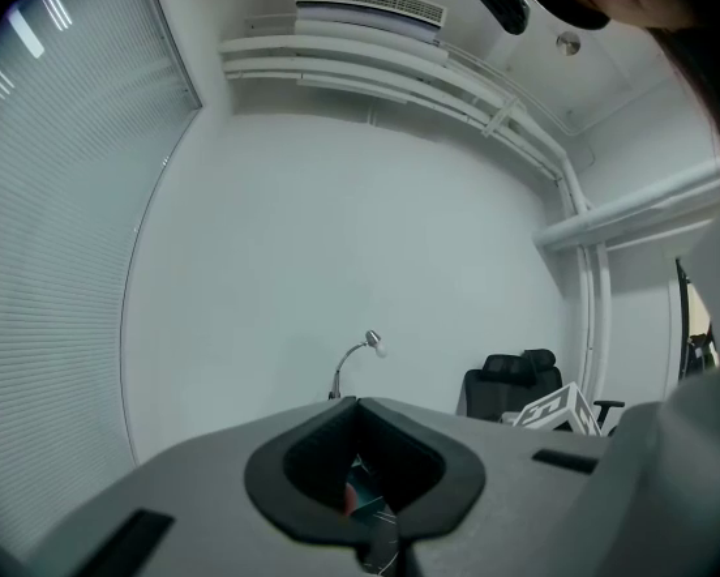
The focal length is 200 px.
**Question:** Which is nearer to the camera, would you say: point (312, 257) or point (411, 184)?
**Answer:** Point (312, 257) is closer.

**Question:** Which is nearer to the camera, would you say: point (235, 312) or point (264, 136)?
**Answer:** Point (235, 312) is closer.

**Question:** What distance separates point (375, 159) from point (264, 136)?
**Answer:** I'd say 85 cm.

